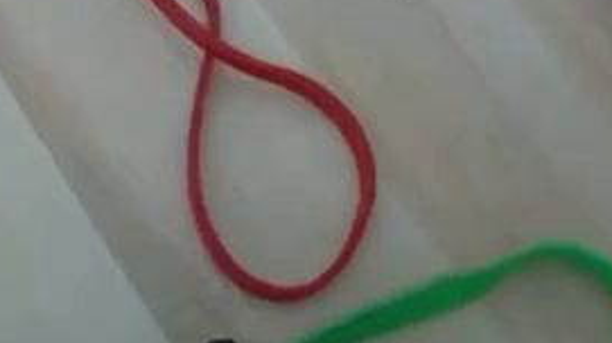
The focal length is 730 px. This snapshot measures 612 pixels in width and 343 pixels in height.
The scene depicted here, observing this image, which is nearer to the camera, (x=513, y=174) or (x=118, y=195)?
(x=118, y=195)

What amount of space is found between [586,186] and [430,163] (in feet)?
0.086

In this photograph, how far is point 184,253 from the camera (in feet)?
0.301

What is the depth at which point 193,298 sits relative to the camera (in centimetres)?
9.1

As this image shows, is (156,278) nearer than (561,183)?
Yes

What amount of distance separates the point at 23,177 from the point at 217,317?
30 millimetres

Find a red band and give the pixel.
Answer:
(175,12)

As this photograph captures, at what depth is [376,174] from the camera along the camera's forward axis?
108 mm

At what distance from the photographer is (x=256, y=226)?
96 millimetres

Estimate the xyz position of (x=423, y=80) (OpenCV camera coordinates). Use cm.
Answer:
(1.7, -1.4, 11.7)

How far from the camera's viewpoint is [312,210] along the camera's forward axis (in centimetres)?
10.4

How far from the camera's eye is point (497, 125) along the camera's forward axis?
118mm

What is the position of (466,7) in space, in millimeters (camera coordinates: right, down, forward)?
(25, -25, 124)

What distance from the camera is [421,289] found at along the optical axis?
0.105m

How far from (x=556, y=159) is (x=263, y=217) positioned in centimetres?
5.0

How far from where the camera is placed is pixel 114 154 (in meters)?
0.093

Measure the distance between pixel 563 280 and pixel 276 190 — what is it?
4.5 cm
